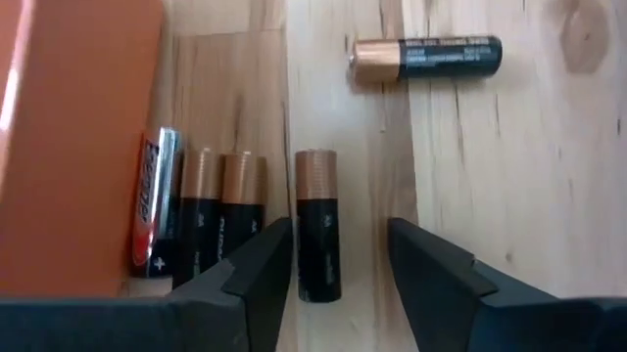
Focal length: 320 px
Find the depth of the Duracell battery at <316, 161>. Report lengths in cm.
10.2 centimeters
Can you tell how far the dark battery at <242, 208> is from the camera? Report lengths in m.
0.100 meters
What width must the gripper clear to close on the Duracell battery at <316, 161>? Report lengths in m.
0.013 meters
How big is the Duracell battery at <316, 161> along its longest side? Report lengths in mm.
47 millimeters
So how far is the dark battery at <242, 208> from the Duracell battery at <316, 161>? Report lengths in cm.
2.8 centimeters
